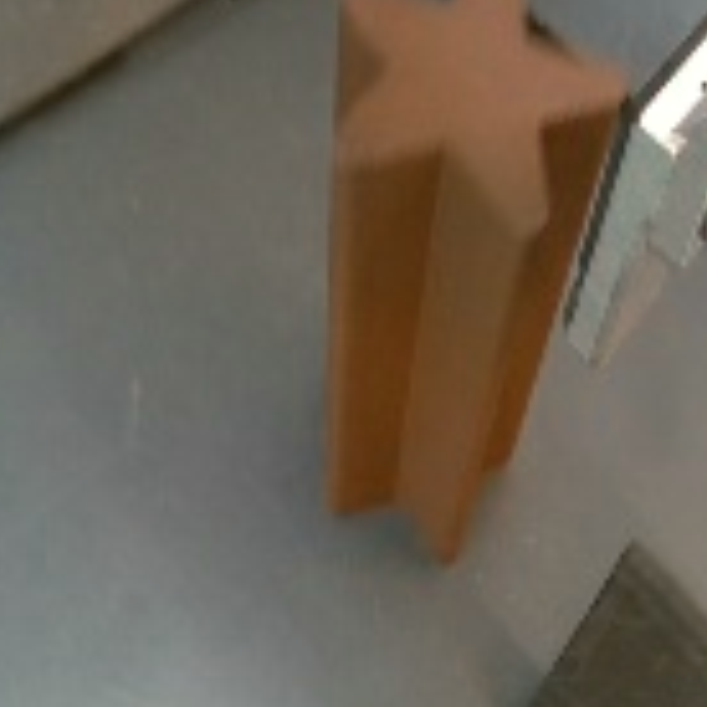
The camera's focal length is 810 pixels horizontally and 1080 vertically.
In the depth comparison of pixel x=258, y=499 and pixel x=233, y=217, the closer one is pixel x=258, y=499.
A string stretched from pixel x=233, y=217 to pixel x=115, y=540 would measure 85 millimeters.
Of the two, pixel x=704, y=53 and pixel x=115, y=540, the farther is pixel x=115, y=540.
